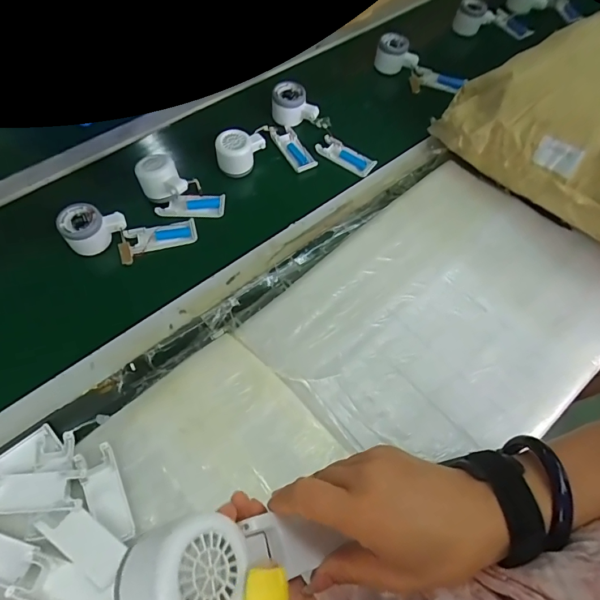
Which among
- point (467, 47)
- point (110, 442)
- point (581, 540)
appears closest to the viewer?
point (581, 540)

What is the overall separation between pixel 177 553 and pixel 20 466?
13.96 inches

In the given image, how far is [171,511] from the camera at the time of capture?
1.510 ft

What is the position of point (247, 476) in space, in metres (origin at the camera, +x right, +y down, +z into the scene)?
(-0.061, 0.204, 0.476)

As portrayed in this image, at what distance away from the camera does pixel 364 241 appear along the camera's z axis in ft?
2.071

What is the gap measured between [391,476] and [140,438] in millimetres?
343

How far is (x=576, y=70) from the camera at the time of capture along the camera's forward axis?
0.567 meters

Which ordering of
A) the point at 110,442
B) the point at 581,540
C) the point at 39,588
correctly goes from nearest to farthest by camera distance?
the point at 581,540 → the point at 39,588 → the point at 110,442

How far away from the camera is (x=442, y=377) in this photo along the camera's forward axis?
0.554 m

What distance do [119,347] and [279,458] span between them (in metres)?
0.250

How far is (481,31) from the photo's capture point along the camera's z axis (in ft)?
2.910

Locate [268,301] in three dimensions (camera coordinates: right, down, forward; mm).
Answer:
(-45, 3, 580)

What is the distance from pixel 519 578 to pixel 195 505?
34.6 centimetres

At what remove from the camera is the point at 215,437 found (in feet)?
1.616

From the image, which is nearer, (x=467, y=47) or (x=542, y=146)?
(x=542, y=146)

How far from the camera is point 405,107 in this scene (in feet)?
2.570

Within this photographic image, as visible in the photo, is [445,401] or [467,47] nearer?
[445,401]

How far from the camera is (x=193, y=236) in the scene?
2.027 ft

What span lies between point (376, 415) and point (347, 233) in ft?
0.907

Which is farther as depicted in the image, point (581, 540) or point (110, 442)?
point (110, 442)

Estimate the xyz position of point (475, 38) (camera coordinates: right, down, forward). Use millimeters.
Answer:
(381, -566, 893)

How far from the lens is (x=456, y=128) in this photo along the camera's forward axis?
666 millimetres

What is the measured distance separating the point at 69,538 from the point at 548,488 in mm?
443
